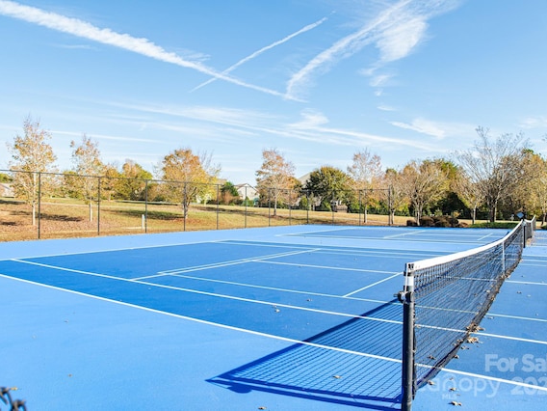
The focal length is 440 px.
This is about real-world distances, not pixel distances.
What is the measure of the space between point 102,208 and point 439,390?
1310 inches

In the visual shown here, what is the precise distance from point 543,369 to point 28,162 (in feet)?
84.9

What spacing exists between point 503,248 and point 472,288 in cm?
293

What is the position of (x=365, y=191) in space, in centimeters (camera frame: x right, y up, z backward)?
(790, 120, -3811)

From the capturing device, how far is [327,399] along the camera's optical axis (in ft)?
13.1

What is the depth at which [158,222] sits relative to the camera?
1284 inches

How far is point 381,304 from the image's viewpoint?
305 inches

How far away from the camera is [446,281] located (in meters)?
5.66

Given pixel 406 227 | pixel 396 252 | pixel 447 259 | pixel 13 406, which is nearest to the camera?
pixel 13 406

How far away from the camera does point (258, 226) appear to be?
33727mm

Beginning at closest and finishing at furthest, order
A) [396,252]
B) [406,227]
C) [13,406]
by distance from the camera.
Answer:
[13,406]
[396,252]
[406,227]

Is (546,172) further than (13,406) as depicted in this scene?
Yes

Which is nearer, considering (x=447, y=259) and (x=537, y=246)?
(x=447, y=259)

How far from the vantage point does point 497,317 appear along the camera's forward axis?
679cm

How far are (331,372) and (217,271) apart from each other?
718 cm

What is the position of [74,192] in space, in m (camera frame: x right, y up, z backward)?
(-11.82, 0.77, -26.48)

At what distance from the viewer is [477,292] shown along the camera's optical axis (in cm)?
816

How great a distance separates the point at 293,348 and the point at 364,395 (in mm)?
1434

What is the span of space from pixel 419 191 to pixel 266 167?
1337cm

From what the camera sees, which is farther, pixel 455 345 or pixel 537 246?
pixel 537 246

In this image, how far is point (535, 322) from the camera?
6.51 metres

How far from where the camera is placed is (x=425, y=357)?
4.81 m

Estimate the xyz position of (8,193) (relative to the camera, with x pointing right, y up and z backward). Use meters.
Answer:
(-30.51, 1.38, -51.29)
